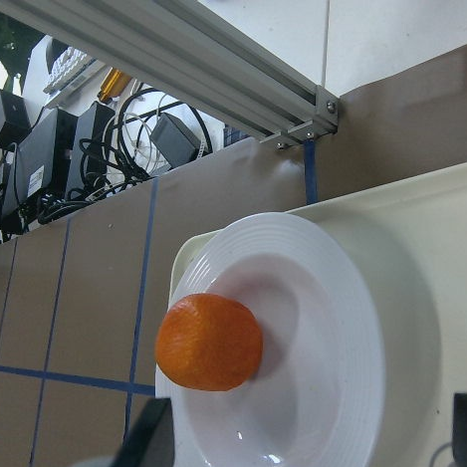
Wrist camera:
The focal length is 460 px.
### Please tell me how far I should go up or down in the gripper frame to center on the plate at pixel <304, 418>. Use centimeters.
8.4 down

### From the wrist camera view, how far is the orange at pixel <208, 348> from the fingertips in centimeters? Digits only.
16.5

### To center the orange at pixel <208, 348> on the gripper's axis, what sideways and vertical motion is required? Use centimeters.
5.8 left, 3.3 down

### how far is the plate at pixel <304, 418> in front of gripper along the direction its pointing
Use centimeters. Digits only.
15.2

